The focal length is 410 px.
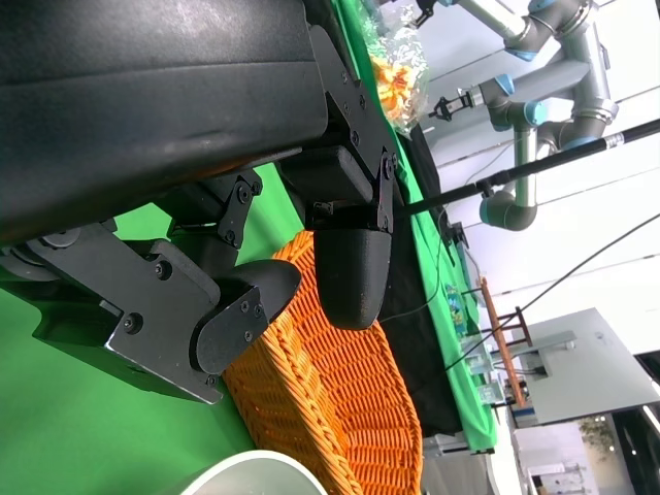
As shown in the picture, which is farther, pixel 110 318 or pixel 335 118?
pixel 335 118

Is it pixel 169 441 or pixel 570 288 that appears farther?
pixel 570 288

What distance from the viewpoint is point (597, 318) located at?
1508 mm

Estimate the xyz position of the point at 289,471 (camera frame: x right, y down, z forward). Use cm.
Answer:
(-2.8, 13.2, 23.7)

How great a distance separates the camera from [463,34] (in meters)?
1.620

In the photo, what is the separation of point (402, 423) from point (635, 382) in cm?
114.3

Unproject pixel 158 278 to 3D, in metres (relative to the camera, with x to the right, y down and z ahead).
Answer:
(-0.037, 0.006, 0.083)

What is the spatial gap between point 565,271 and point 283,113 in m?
2.168

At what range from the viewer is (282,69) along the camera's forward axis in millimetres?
79

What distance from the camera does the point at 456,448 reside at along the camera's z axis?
105.2cm

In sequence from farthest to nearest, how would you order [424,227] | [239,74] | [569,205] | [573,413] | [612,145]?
[569,205]
[573,413]
[424,227]
[612,145]
[239,74]

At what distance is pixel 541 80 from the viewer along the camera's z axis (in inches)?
57.04

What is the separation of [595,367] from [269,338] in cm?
143.2

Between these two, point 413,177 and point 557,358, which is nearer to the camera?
point 413,177

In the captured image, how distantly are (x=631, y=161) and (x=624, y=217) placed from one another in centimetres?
25.0

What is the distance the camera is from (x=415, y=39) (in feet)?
2.767

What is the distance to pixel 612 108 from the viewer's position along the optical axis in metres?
1.446

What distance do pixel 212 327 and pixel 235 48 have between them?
0.060m

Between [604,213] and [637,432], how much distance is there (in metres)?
4.327

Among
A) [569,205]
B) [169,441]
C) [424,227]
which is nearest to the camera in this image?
[169,441]

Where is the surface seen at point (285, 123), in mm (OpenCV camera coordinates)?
(-11, -25, 81)

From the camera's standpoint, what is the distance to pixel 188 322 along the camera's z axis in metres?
0.090

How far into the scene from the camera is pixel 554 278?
1.959m
